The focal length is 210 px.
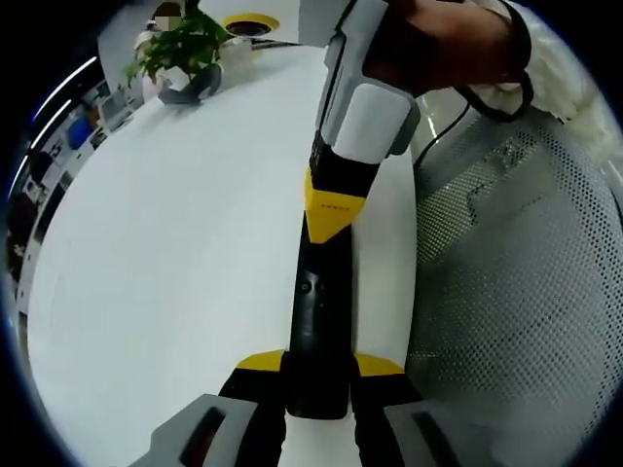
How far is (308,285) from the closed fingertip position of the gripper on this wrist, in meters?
0.029

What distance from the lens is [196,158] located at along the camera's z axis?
8.86 inches

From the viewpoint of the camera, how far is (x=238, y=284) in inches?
5.85

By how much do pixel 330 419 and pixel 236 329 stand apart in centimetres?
9.2

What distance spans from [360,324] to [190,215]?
189mm

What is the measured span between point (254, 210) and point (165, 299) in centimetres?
11.7

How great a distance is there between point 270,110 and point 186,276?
285 millimetres

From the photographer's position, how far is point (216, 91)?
36.4cm

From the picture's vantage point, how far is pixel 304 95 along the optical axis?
306mm

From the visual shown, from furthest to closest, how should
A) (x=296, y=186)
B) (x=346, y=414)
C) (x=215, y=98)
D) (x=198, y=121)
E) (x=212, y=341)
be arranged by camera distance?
1. (x=215, y=98)
2. (x=198, y=121)
3. (x=296, y=186)
4. (x=212, y=341)
5. (x=346, y=414)

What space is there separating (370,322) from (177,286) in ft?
0.528

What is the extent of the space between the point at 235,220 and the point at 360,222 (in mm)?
112

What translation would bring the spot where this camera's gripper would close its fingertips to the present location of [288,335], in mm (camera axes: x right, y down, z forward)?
(-20, 10, 8)

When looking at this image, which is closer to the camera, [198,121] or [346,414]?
[346,414]

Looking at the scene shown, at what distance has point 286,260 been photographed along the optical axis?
158 millimetres

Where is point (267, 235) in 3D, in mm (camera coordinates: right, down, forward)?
(-45, -10, 167)

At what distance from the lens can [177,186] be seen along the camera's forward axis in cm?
20.1

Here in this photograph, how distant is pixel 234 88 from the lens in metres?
0.366

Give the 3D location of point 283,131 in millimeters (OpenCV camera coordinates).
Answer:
(-50, -155, 241)

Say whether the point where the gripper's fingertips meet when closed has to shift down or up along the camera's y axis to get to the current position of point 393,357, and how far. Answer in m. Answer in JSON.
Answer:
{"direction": "down", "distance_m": 0.027}

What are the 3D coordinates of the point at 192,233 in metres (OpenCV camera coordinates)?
(-0.123, -0.014, 0.170)

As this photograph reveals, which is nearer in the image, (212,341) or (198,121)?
(212,341)

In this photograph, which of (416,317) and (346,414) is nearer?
(346,414)

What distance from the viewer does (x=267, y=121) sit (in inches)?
10.19

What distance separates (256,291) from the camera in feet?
0.480

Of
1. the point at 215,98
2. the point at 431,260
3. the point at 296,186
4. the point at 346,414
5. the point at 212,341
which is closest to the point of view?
the point at 346,414

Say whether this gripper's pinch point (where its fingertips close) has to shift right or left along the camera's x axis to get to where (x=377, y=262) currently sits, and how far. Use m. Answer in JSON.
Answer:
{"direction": "right", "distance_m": 0.046}
